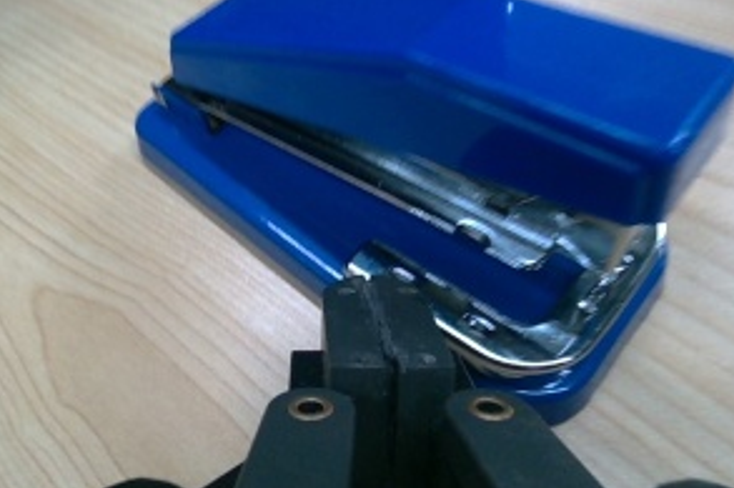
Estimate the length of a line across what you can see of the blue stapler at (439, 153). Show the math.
Physical size ≈ 12.1 cm
Endpoints: (171, 41), (665, 248)
Size in pixels = √((665 − 171)² + (248 − 41)²) = 536 px
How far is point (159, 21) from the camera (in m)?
0.198
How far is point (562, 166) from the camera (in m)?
0.070
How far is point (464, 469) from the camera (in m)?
0.065
